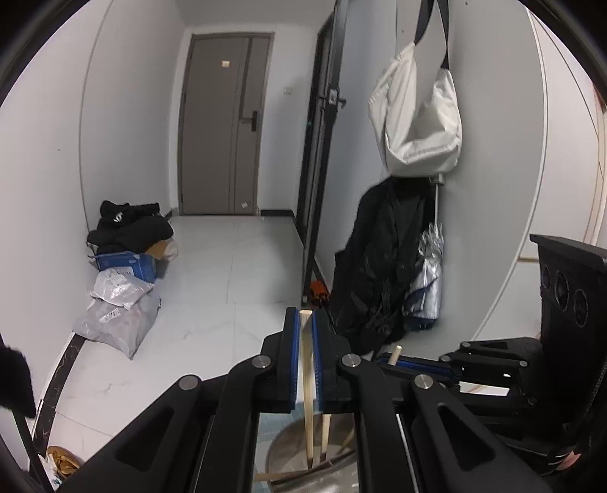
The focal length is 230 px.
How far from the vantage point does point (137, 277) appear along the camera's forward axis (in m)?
0.98

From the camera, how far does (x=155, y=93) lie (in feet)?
4.06

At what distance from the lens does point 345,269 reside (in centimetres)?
56.3

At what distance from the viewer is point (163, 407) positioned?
0.05m

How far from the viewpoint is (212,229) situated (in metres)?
1.98

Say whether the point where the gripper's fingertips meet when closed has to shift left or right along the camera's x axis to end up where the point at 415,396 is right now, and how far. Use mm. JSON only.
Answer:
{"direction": "right", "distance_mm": 35}

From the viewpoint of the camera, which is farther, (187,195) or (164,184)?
(187,195)

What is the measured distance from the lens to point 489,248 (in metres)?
0.32

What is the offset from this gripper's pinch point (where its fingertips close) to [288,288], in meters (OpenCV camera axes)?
(-0.083, 0.134, 1.189)

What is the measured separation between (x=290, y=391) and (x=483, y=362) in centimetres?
12.8

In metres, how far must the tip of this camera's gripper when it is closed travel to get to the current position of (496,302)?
0.39

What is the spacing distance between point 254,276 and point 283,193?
1.24 metres

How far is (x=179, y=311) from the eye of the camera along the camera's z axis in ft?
3.36

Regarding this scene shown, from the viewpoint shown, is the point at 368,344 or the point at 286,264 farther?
the point at 286,264

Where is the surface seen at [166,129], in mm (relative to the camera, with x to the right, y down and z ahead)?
(-1287, -1218, 1682)

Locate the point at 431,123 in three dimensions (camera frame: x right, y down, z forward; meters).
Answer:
(0.247, -0.261, 0.344)

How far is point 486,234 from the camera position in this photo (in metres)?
0.32

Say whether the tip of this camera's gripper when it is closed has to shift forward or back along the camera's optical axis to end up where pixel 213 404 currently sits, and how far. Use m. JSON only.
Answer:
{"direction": "back", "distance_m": 0.069}

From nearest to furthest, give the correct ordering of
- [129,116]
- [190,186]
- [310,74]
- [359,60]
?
[359,60] → [129,116] → [310,74] → [190,186]

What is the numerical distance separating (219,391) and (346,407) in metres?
0.04

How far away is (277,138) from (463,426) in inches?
93.56

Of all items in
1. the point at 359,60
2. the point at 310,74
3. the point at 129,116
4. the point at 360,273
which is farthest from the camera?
the point at 310,74

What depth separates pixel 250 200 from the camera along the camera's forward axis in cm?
232.8

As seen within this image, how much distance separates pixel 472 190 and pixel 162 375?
1.09m

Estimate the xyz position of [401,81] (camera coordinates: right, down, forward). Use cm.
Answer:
(18.7, -33.6, 31.9)

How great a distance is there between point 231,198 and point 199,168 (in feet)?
1.55
